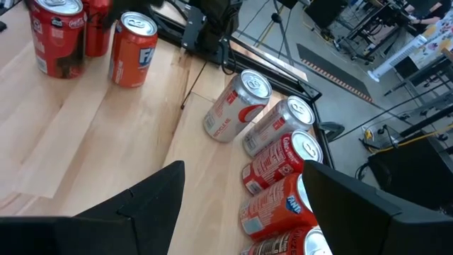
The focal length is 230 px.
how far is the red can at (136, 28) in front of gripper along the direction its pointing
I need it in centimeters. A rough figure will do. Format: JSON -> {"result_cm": 28}
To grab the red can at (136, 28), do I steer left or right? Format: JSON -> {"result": "left"}
